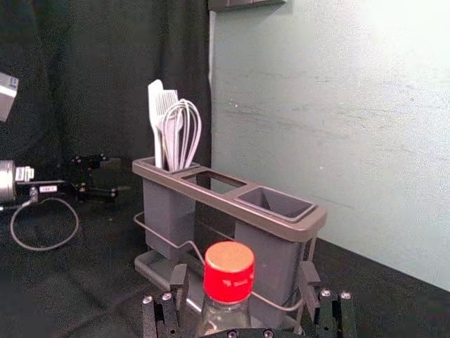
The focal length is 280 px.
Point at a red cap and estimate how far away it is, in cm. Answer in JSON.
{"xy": [228, 260], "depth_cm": 15.6}
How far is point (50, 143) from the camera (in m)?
0.77
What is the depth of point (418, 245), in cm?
65.7
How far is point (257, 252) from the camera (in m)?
0.26
